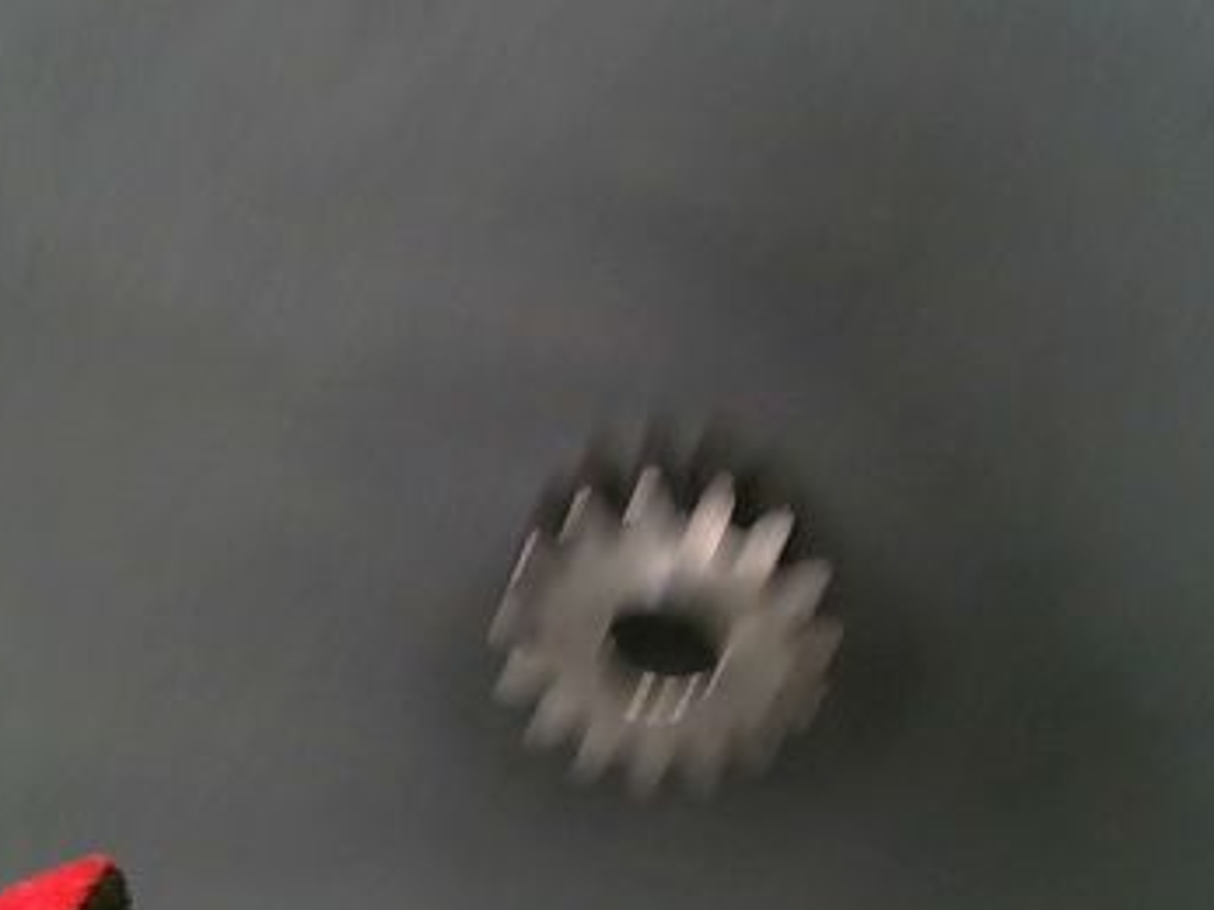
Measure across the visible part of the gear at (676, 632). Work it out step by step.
Actual size ≈ 4.0 cm
Edges: (508, 588), (826, 673)
Size in the image = √((826 - 508)² + (673 - 588)²) = 329 px
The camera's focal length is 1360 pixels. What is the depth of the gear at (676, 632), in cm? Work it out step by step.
Distance = focal length · actual size / size in the image = 1360 · 4.0 / 329 = 16.5 cm
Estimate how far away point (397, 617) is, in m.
0.194
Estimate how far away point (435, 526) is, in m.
0.187
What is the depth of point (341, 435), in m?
0.182
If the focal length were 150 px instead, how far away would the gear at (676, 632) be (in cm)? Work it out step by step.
Distance = focal length · actual size / size in the image = 150 · 4.0 / 329 = 1.8 cm
